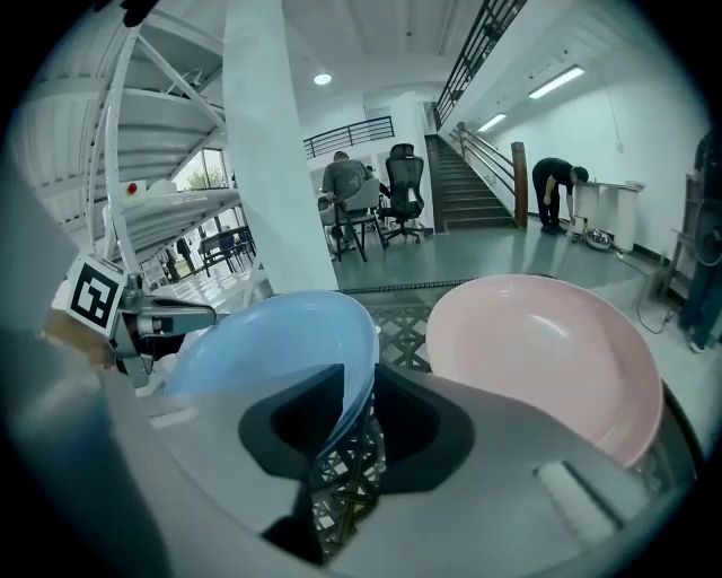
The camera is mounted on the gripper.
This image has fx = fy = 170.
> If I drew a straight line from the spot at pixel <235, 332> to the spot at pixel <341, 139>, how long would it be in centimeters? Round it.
754
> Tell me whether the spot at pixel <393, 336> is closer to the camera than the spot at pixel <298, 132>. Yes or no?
yes
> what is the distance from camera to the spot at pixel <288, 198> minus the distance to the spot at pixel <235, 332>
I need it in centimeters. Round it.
43
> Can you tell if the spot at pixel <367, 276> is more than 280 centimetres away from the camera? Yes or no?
no
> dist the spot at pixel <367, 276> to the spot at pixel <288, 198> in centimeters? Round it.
89
